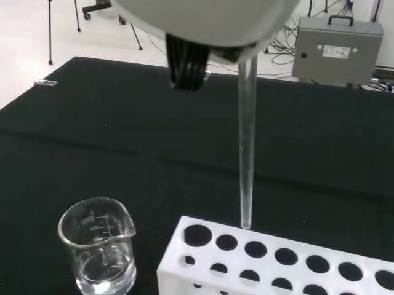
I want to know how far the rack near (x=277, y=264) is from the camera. Approx. 35.6 centimeters.
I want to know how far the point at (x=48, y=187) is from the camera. Approx. 56.4 centimeters.
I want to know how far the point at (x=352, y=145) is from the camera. Approx. 64.7 centimeters.
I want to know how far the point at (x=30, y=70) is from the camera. Approx. 247.7 centimeters.
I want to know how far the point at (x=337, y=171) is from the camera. Approx. 59.2 centimeters.
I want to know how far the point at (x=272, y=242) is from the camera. Approx. 37.9 centimeters.
